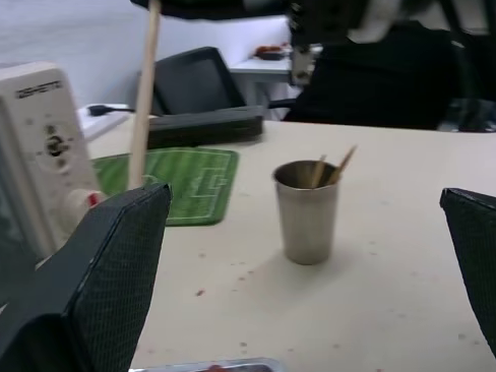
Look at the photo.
How much is the width of the cup? Report lengths in cm.
5.1cm

What's the physical length of the cup? Report lengths in cm.
9.9cm

Which is the closer of the two, the cup or the wooden skewer?
The wooden skewer

